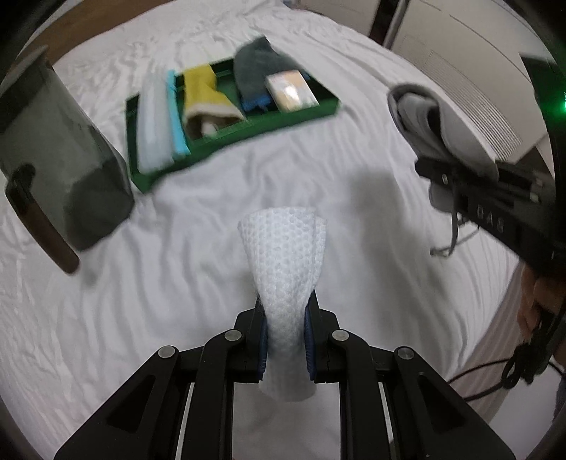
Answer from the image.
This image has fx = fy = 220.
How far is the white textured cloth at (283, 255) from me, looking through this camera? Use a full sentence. As far as I can tell, the white textured cloth at (283, 255) is 10 cm from the camera.
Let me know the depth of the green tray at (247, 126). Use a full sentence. From the viewpoint of this photo, the green tray at (247, 126) is 23 cm away.
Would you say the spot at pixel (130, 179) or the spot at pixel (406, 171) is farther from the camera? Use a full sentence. Comparing how far the spot at pixel (130, 179) and the spot at pixel (406, 171) are from the camera, the farther is the spot at pixel (406, 171).
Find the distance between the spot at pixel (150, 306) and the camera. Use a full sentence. From the viewpoint of this photo, the spot at pixel (150, 306) is 17 cm away.
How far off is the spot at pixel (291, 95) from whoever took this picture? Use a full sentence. The z-distance from the camera to the spot at pixel (291, 95) is 25 cm.
